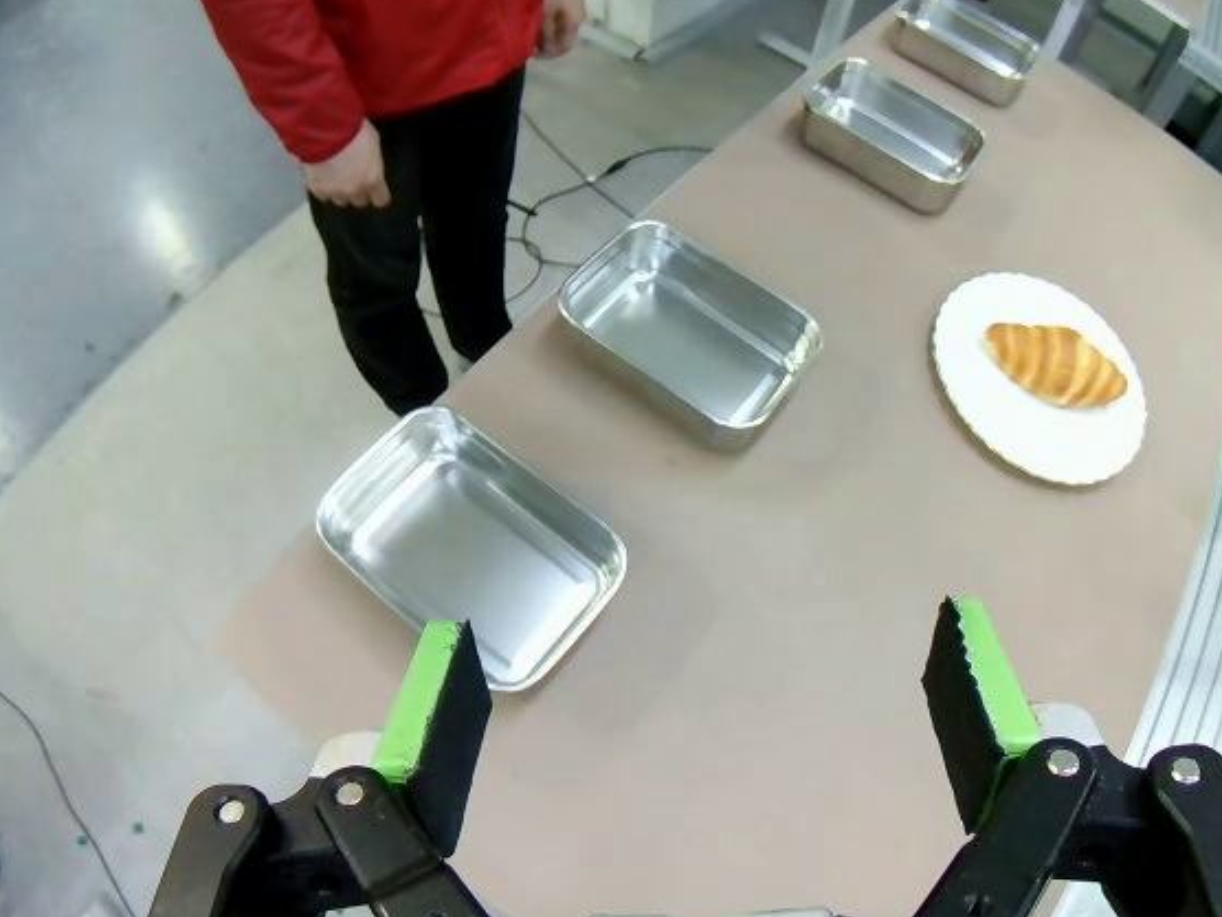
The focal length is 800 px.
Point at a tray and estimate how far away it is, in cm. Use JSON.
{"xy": [440, 520], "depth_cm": 54.6}
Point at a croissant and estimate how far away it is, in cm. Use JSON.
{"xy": [1047, 359], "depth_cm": 63.8}
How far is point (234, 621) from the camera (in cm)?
49.4
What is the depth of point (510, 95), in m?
1.04
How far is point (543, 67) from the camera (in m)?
2.19
